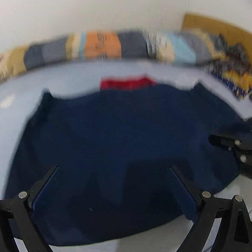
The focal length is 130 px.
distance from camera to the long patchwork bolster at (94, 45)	49.7 centimetres
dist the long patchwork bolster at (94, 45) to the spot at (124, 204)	59.3 centimetres
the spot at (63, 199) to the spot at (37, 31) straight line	118.8 centimetres
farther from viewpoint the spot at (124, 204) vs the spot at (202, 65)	the spot at (202, 65)
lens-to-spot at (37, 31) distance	66.2 centimetres
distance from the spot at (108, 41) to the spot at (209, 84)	51.1 centimetres
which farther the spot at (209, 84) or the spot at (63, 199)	the spot at (209, 84)
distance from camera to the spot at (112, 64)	52.9 centimetres
